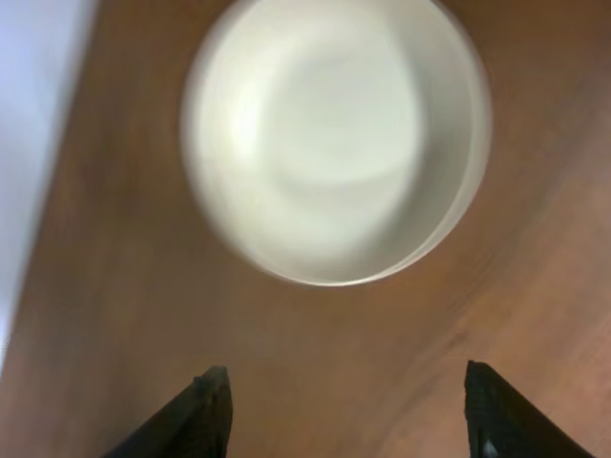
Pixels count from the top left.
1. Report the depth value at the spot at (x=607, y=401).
about 27.2 centimeters
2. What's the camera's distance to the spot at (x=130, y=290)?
about 41.2 centimeters
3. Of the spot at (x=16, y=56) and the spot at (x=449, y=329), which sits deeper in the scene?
the spot at (x=16, y=56)
